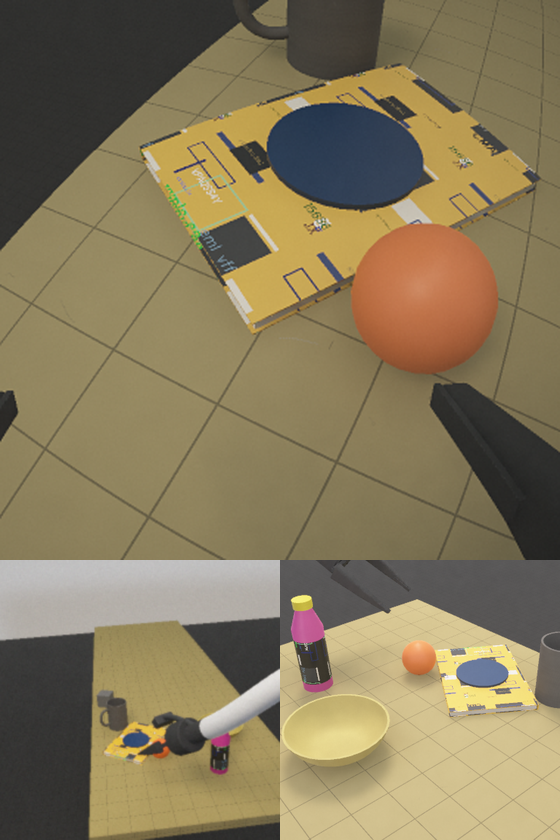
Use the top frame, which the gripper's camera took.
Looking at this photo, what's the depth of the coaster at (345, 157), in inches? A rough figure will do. Approximately 10 in.
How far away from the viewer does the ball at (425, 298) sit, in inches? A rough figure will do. 6 in or so.
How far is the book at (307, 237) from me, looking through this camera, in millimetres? The camera is 226 mm from the book at (307, 237).
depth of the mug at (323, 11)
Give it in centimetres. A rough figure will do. Estimated at 28 cm.
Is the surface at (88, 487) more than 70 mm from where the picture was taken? Yes
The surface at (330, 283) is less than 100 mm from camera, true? No
